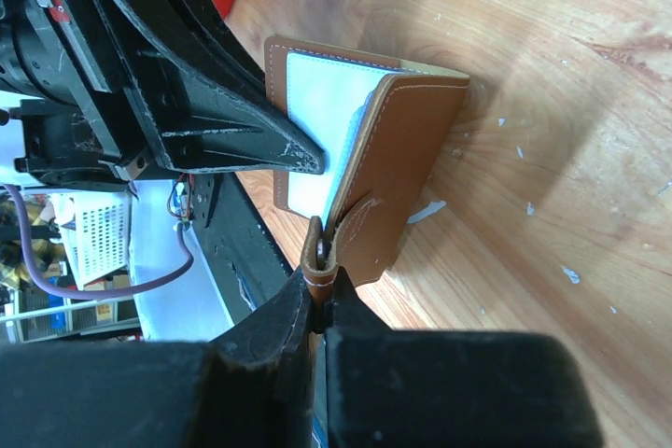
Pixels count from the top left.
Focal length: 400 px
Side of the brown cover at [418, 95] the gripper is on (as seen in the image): left
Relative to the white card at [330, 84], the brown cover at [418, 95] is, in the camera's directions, 0.030m to the right, 0.016m down and 0.036m back.
